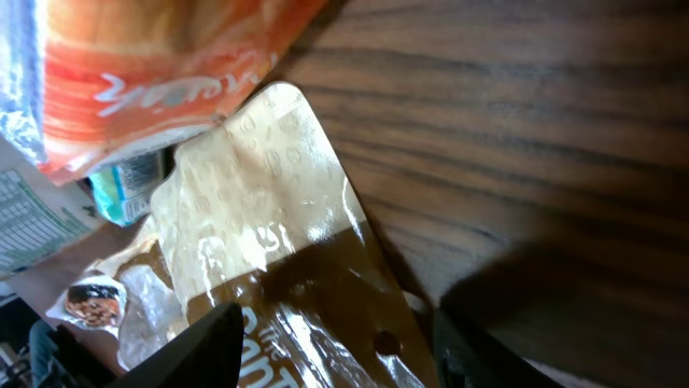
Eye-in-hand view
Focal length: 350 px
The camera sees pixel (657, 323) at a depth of 6.6 centimetres.
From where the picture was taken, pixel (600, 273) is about 6.8 centimetres away.
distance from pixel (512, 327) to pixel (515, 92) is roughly 5.6 centimetres
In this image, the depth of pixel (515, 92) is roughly 6.4 centimetres.
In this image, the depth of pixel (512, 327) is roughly 8.4 centimetres.
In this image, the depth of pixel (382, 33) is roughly 7.3 centimetres.
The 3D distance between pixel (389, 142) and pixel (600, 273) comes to 5.0 centimetres.
